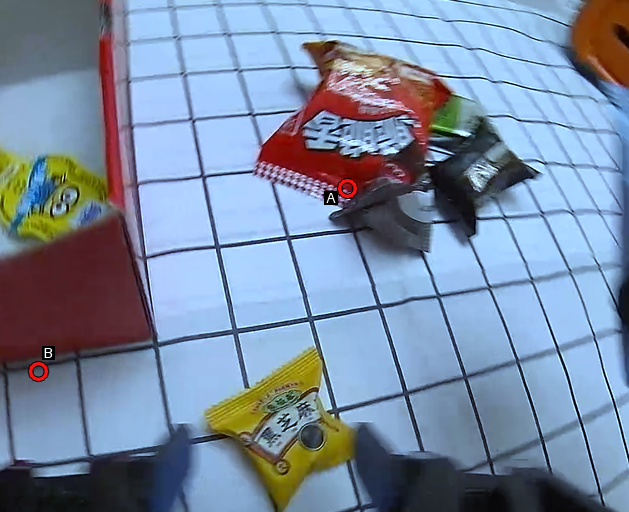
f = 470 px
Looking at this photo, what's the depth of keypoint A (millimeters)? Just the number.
267
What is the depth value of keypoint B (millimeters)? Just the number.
185
